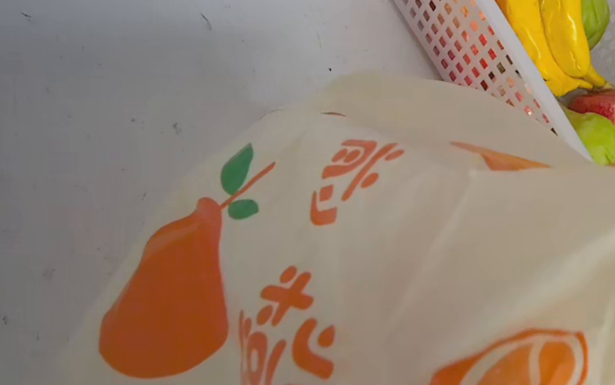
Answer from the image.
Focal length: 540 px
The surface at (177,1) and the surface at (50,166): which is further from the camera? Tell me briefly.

The surface at (177,1) is further away.

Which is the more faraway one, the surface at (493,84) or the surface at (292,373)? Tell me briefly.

The surface at (493,84).

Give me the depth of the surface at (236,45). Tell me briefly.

I'd estimate 37.1 cm.

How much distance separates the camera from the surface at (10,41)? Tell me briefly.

Somewhere near 33.1 cm.

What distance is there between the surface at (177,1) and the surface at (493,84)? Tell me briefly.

Roughly 19.4 cm.

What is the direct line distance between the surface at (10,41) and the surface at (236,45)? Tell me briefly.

Just about 9.9 cm.

